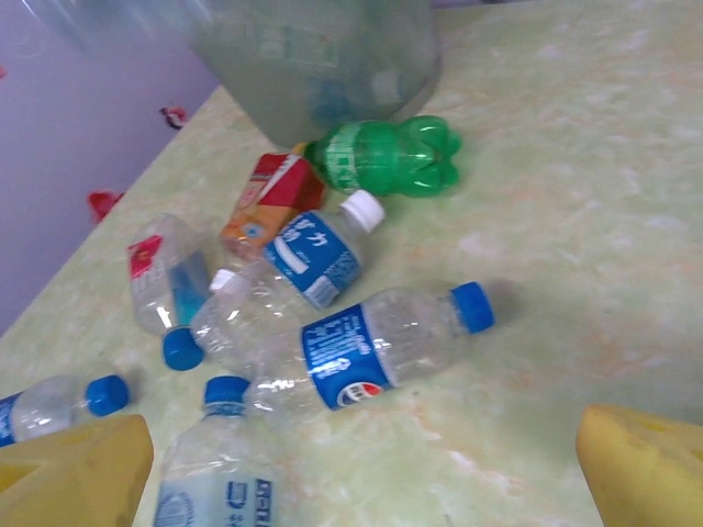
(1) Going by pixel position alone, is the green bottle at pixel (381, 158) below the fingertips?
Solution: No.
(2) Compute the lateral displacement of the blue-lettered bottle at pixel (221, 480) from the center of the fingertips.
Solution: Left by 7.5 centimeters.
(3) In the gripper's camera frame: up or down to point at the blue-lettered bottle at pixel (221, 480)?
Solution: Down.
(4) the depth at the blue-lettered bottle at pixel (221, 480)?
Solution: Roughly 23.5 centimeters.
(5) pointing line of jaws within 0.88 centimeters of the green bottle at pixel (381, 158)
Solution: No.
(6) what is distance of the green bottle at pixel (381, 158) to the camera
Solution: Roughly 32.8 centimeters.
